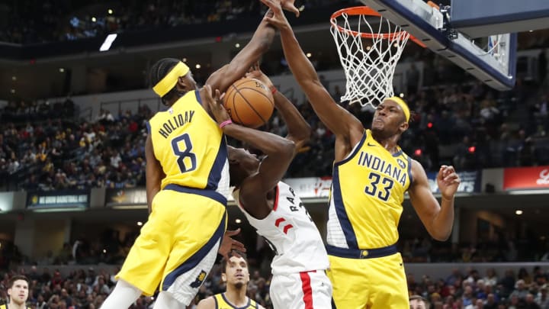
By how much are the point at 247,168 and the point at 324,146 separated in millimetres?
15355

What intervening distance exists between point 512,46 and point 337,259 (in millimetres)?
3014

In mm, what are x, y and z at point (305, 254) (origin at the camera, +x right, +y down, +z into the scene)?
(196, 633, 5344)

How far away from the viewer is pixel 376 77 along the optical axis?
7660 mm

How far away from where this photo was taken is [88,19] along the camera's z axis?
32.2 m

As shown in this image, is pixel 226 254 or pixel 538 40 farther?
pixel 538 40

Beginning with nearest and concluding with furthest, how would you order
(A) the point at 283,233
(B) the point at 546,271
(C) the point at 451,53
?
(A) the point at 283,233
(C) the point at 451,53
(B) the point at 546,271

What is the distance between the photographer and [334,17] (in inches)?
328

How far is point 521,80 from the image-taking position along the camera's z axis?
20609mm

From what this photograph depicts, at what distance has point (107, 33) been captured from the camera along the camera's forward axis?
98.0 feet

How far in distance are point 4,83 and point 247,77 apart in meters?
31.0

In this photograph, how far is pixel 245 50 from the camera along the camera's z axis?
4965 mm

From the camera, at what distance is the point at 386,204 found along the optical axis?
5.64 m

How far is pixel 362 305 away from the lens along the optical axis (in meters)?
5.41

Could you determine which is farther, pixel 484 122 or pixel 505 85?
pixel 484 122

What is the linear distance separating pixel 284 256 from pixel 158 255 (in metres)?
1.10

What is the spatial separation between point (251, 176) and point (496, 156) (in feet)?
44.9

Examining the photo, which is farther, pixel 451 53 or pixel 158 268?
pixel 451 53

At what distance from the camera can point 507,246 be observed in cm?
1805

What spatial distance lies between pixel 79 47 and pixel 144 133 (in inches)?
243

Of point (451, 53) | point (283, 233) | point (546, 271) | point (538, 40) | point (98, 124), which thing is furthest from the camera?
point (98, 124)

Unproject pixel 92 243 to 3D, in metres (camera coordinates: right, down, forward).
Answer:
(-5.93, 2.91, 27.48)

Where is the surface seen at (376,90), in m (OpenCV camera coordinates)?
(0.99, -0.62, 8.23)
